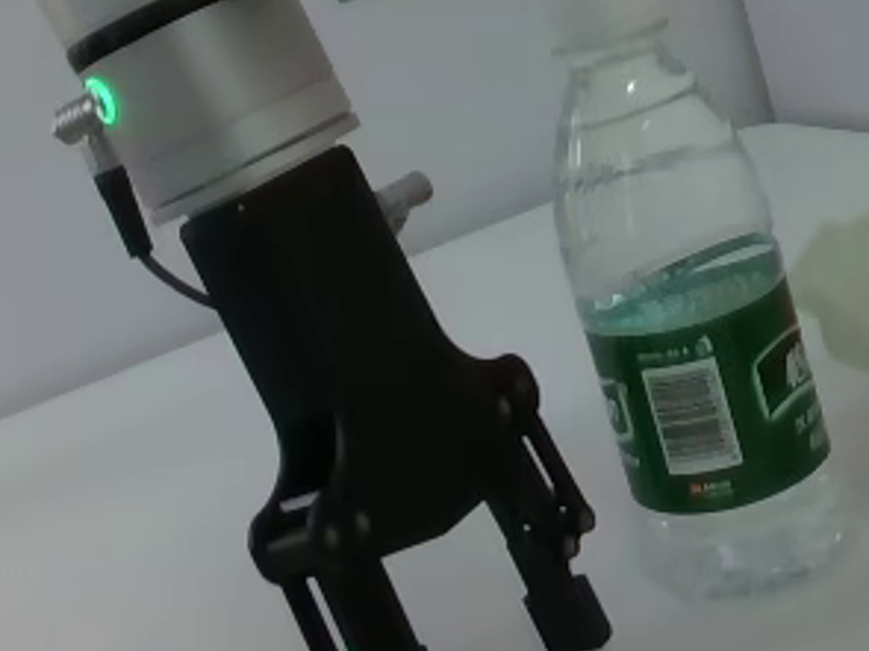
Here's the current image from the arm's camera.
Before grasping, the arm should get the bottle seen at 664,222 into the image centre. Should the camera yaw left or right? Right
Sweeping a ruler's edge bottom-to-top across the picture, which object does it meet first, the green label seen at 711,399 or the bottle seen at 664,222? The green label
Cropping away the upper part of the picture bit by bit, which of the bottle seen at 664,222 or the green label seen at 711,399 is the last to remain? The green label
